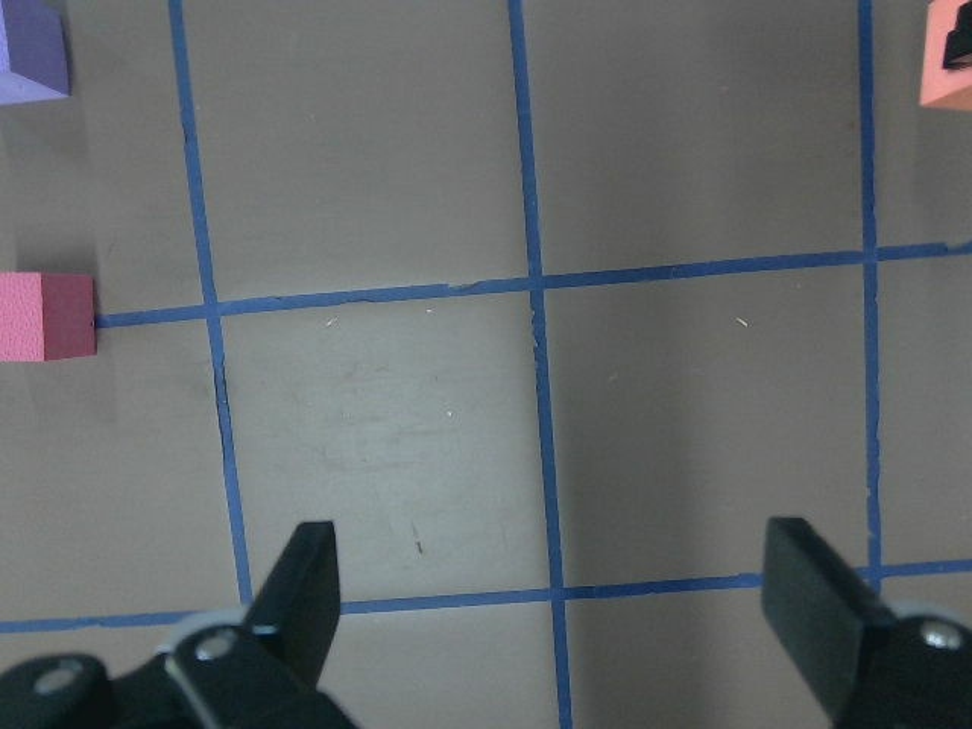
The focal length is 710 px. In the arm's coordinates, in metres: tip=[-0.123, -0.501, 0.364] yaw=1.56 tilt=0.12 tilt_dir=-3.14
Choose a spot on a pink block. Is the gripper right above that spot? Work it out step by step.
Pink block: at (46, 307)
Going straight down, the gripper lands at: (527, 370)
Error right in the picture ≈ -0.320 m
Error up in the picture ≈ 0.051 m
Picture right, in the arm's axes = (cos(yaw), sin(yaw)) = (cos(1.56), sin(1.56)) = (0.011, 1.000)
Picture up, in the arm's axes = (-sin(yaw), cos(yaw)) = (-1.000, 0.011)
Move = error right · picture right + error up · picture up = -0.320 · (0.011, 1.000) + 0.051 · (-1.000, 0.011) = (-0.055, -0.319) m
Goal = tip + move = (-0.123, -0.501) + (-0.055, -0.319) = (-0.178, -0.820) m
Length of the move = √((-0.055)² + (-0.319)²) = 0.324 m
Lined up (within 0.02 m)? 0.324 ≥ 0.02, so no
